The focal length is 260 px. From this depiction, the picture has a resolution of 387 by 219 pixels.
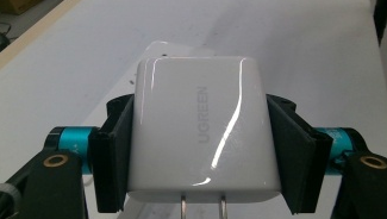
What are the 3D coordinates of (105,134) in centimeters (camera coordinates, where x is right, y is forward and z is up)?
(-2.6, 7.6, -0.8)

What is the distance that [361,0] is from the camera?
15.45 inches

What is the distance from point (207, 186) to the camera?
0.087 m

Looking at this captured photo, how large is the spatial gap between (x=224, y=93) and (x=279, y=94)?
19.7 centimetres

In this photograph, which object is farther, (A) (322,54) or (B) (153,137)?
(A) (322,54)

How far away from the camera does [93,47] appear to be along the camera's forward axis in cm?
38.9

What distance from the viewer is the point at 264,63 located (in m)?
0.320

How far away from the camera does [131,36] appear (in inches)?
15.66

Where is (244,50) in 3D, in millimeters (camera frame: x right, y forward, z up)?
(66, 341, 76)

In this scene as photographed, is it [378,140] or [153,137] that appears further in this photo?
[378,140]

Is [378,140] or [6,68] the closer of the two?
[378,140]

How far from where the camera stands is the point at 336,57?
0.314m

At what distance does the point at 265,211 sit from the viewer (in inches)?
7.99

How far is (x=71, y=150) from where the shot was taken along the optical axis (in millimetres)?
80

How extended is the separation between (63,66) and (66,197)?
0.358m

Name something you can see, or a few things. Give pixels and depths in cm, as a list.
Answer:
- white charger [203, 130]: 9.4 cm

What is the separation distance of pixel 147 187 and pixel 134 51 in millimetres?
310

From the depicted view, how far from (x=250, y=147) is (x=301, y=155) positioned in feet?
0.061
